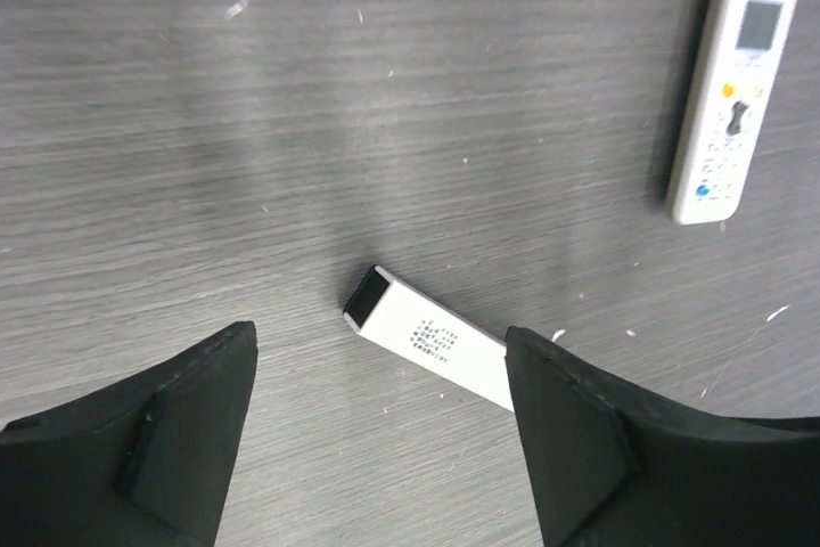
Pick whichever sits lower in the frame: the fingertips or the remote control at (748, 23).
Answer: The fingertips.
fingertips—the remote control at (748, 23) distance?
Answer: ~25.6 centimetres.
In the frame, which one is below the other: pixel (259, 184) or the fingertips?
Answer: The fingertips.
